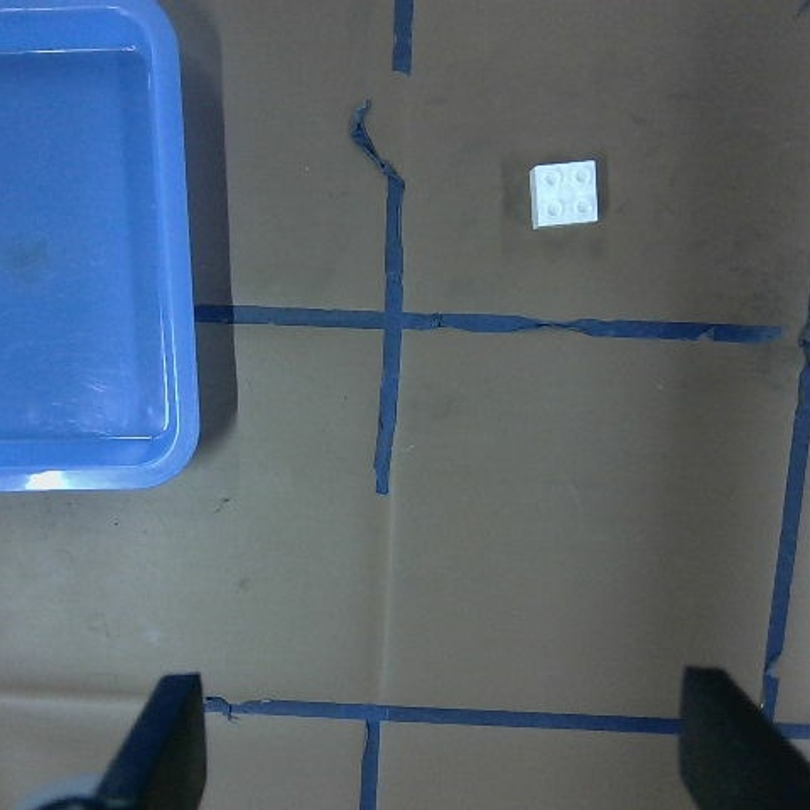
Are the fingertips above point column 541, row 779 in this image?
Yes.

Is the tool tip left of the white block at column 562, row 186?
Yes.

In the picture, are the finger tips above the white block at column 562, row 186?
No.

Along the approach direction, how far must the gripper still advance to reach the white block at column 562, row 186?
Approximately 0.265 m.

